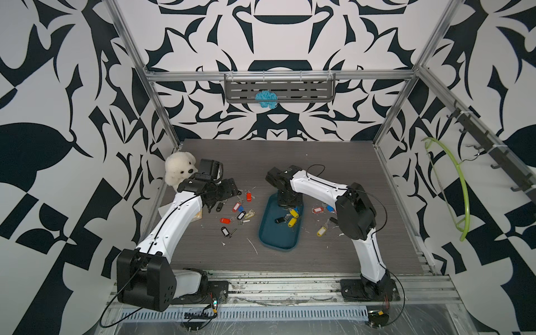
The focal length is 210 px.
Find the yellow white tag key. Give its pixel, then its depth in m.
(322, 231), 0.897 m
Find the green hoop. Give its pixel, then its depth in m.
(464, 224), 0.652 m
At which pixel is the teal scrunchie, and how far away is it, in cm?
(263, 95), 92.3 cm
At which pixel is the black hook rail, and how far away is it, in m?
(525, 183), 0.512 m
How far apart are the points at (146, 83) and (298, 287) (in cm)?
105.8
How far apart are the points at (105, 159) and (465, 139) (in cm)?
124.2
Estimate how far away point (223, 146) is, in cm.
122.1
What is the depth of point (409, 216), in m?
0.998
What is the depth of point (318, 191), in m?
0.604
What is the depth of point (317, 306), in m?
0.730
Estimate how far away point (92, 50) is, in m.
0.685
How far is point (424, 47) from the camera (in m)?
0.867
